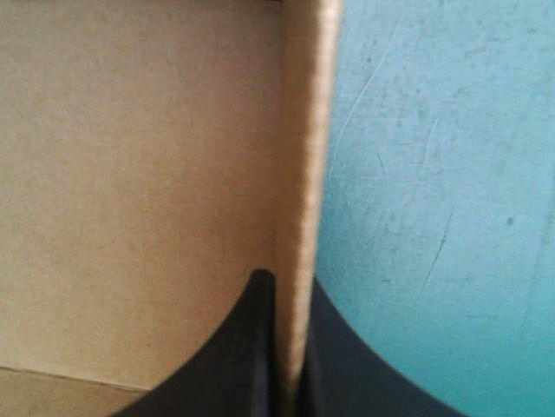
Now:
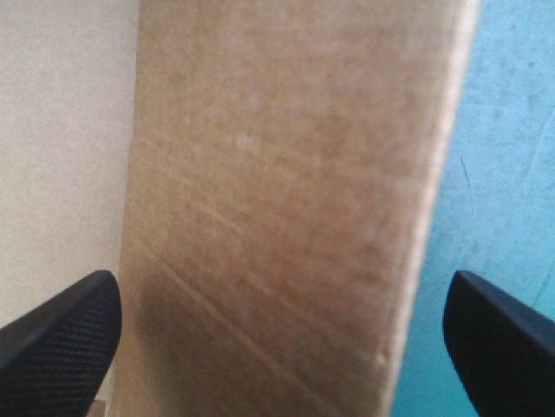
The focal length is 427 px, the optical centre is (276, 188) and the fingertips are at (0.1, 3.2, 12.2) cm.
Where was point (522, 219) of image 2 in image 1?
[422, 195]
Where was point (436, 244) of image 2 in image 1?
[365, 215]
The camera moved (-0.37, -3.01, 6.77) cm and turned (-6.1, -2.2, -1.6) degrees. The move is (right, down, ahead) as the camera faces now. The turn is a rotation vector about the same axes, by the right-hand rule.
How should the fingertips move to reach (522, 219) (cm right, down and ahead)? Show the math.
Match in image 1: (422, 195)
Lens distortion: small
Corrected for the turn = (422, 195) rotated by (6.1, 2.2, 1.6) degrees = (442, 154)
Disparity in x = 442 − 522 = -80 px
Pixels from centre = 442 − 276 = 166 px
Depth = (focal length × move right − pixels from centre × move ahead) ÷ disparity = (427 × (-0.37) − 166 × 6.77) ÷ (-80) = (-157.99 − 1123.82) ÷ (-80) = -1281.81 ÷ (-80) = 16.0 cm
Right of the camera = (x − centre x) × depth ÷ focal length = (522 − 276) × 16.0 ÷ 427 = 9.2 cm
Down from the camera = (y − centre y) × depth ÷ focal length = (219 − 188) × 16.0 ÷ 427 = 1.2 cm
From the fingertips = (right, down, depth) − fingertips = (9.2, 1.2, 16.0) − (0.1, 3.2, 12.2) = (9.1, -2.0, 3.8) cm
Between the fingers? no
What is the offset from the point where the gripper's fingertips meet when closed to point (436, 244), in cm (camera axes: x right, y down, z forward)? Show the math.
Match in image 1: (365, 215)
Lens distortion: small
Corrected for the turn = (365, 215) rotated by (6.1, 2.2, 1.6) degrees = (382, 172)
Disparity in y = 172 − 244 = -72 px
Pixels from centre = 172 − 188 = -16 px
Depth = (focal length × move down − pixels from centre × move ahead) ÷ disparity = (427 × (-3.01) − (-16) × 6.77) ÷ (-72) = (-1285.27 − (-108.32)) ÷ (-72) = -1176.95 ÷ (-72) = 16.3 cm
Right of the camera = (x − centre x) × depth ÷ focal length = (436 − 276) × 16.3 ÷ 427 = 6.1 cm
Down from the camera = (y − centre y) × depth ÷ focal length = (244 − 188) × 16.3 ÷ 427 = 2.1 cm
From the fingertips = (right, down, depth) − fingertips = (6.1, 2.1, 16.3) − (0.1, 3.2, 12.2) = (6.0, -1.1, 4.1) cm
Between the fingers? no
